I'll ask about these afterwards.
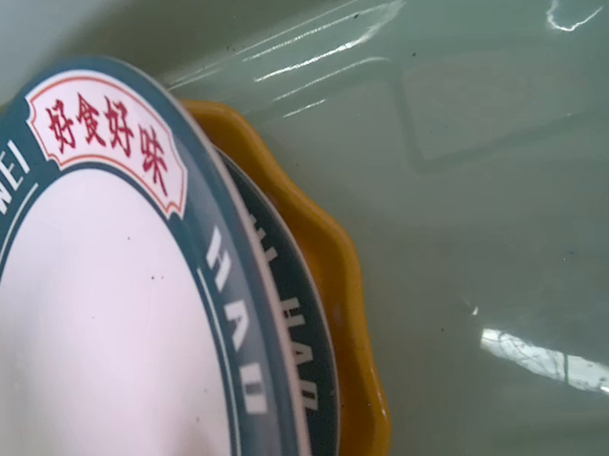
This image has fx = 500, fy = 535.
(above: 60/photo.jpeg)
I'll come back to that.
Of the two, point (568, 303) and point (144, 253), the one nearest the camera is point (144, 253).
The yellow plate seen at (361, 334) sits 15.1 centimeters from the camera.
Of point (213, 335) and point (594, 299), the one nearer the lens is point (213, 335).
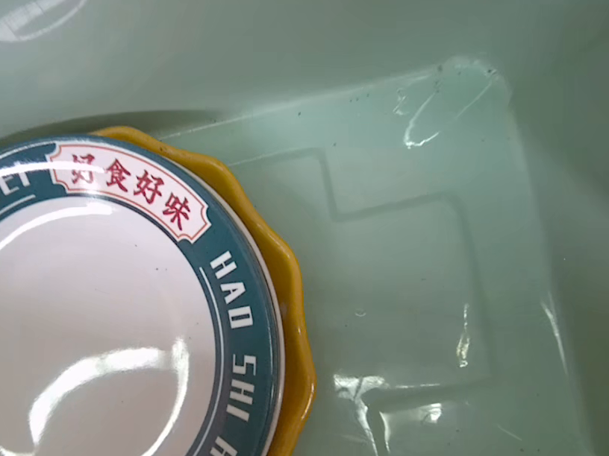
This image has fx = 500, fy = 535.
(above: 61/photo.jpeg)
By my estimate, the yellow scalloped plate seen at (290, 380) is 21.6 centimeters from the camera.
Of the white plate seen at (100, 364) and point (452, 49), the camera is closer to the white plate seen at (100, 364).
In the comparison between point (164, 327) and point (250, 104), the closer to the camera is point (164, 327).
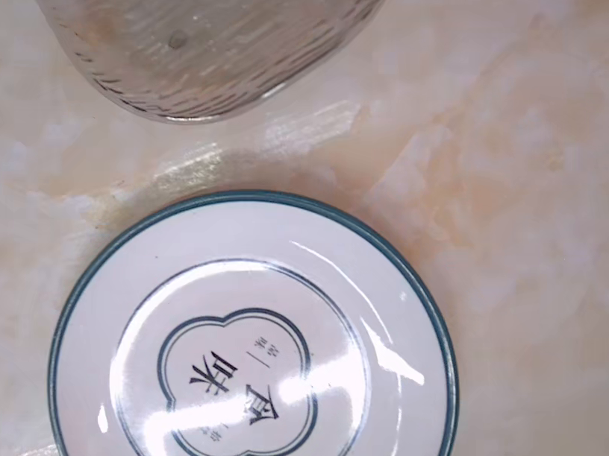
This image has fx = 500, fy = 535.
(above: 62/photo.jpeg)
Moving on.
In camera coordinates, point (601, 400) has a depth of 25.5 centimeters.
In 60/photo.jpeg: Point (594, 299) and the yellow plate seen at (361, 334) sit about 6.9 centimeters from each other.
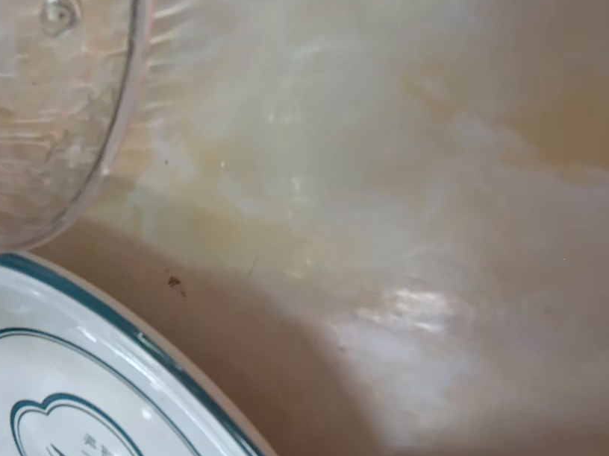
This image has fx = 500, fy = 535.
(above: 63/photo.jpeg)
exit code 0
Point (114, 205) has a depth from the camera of 10.5 centimeters.
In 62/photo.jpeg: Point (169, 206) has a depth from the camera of 22.0 centimeters.
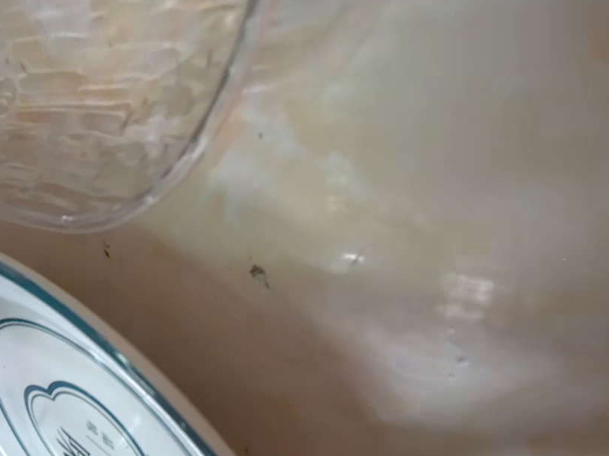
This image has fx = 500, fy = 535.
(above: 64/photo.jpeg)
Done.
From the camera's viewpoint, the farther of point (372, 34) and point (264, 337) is point (264, 337).
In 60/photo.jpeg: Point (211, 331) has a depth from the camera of 7.3 centimeters.
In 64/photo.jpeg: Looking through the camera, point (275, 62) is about 8.2 centimeters away.
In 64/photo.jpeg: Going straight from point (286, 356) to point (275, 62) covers 5.4 centimeters.
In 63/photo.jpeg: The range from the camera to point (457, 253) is 8.3 centimeters.
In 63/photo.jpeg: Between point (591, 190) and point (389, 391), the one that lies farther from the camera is point (389, 391).
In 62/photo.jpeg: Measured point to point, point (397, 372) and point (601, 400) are 9.4 centimeters apart.
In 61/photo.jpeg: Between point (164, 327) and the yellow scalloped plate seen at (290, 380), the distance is 5.8 centimeters.
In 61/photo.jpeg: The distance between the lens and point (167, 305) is 20.8 centimeters.
